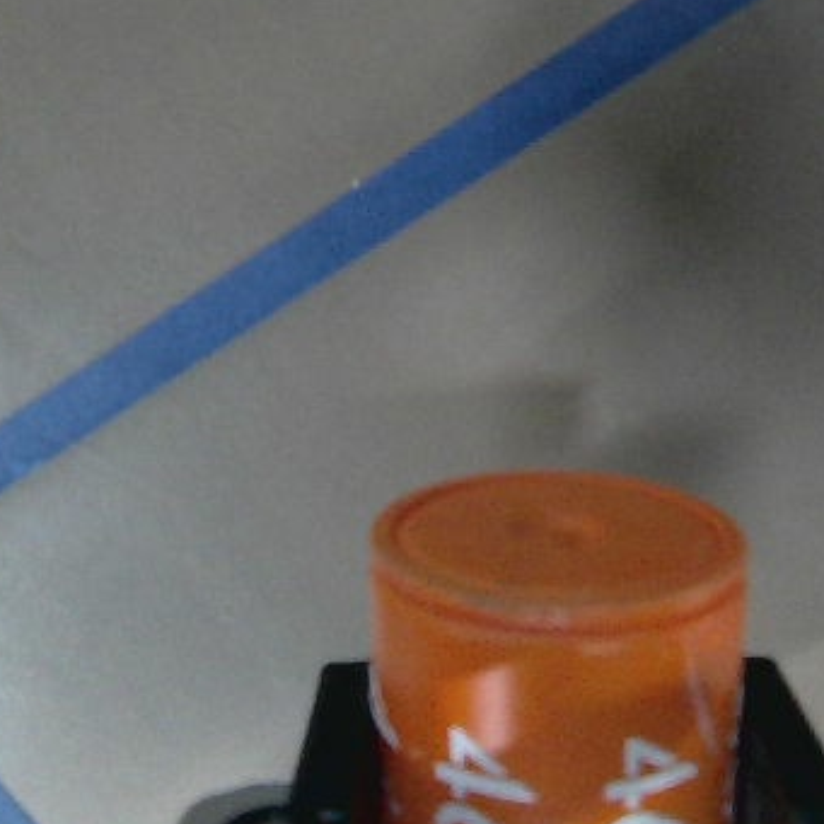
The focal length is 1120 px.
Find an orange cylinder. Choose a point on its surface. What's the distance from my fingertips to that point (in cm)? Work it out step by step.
Where the fingertips would meet: at (559, 715), depth ≈ 16.0 cm
Orange cylinder: at (559, 612), depth ≈ 12.1 cm
Forward = object depth − fingertip depth = 12.1 − 16.0 = -3.9 cm
Right of the fingertips ≈ -0.3 cm
Down from the fingertips ≈ -2.6 cm
Distance = √(forward² + right² + down²) = √((-3.9)² + (-0.3)² + (-2.6)²) = 4.7 cm
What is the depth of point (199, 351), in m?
0.190
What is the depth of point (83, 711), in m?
0.205
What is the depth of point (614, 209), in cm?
18.6
